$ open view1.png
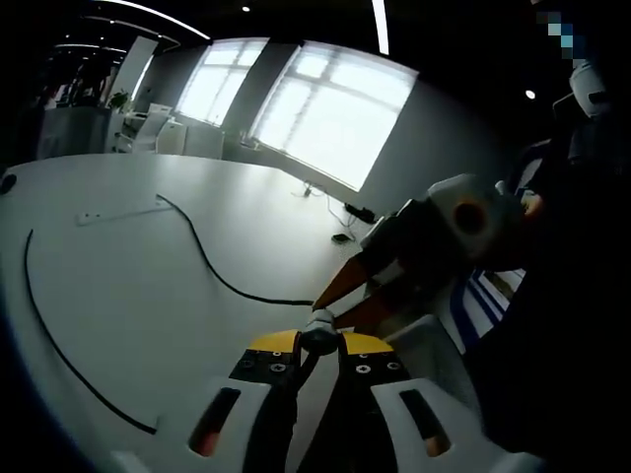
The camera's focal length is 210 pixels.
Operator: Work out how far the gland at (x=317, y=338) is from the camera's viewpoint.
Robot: 10.4 cm
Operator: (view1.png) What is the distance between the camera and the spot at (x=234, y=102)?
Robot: 269.8 cm
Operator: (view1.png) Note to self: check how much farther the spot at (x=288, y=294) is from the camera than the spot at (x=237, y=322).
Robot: 13.4 cm
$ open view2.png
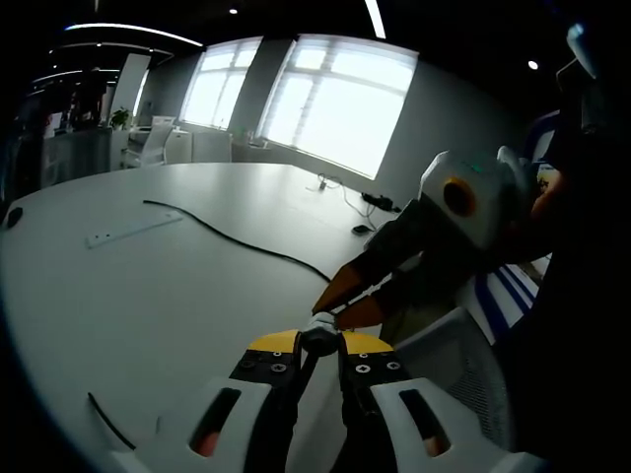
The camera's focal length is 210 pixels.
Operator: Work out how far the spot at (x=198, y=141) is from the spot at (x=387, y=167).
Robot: 189.6 cm
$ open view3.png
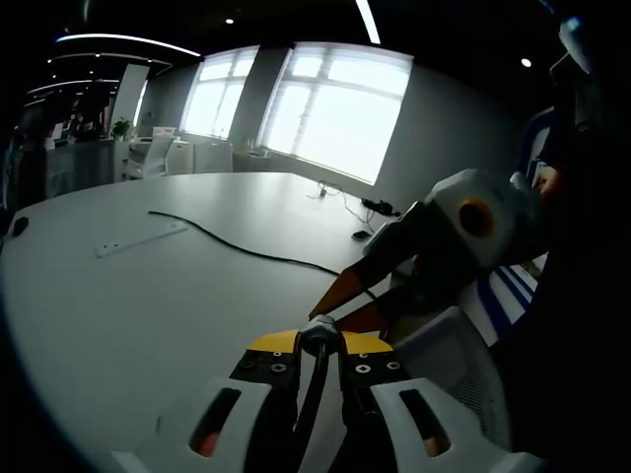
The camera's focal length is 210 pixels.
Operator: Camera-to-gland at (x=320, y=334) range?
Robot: 10.7 cm
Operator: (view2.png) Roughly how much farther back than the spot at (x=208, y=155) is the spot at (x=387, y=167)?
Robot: 51.9 cm
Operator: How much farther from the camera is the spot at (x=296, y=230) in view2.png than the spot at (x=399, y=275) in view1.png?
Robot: 51.6 cm
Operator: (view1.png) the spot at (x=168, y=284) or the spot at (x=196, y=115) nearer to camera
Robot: the spot at (x=168, y=284)
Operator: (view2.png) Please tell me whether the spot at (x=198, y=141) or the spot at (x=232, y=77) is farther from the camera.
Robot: the spot at (x=232, y=77)
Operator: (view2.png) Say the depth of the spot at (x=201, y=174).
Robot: 89.2 cm
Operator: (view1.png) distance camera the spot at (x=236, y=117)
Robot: 273.1 cm
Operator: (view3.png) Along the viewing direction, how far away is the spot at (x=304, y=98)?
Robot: 237.3 cm
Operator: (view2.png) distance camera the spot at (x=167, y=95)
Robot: 335.7 cm
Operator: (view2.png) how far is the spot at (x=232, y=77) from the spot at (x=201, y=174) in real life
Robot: 335.7 cm
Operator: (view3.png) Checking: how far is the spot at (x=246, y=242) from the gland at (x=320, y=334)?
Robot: 51.1 cm
